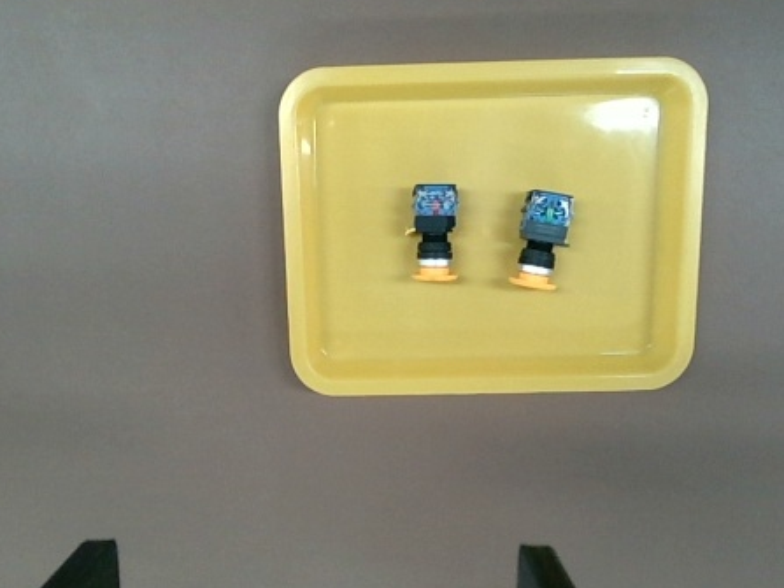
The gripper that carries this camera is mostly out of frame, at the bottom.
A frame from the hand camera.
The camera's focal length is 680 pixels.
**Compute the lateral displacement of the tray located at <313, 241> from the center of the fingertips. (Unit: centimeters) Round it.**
Left: 3 cm

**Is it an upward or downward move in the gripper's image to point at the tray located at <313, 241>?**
Up

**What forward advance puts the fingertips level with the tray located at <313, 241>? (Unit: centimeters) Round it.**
Roughly 41 cm

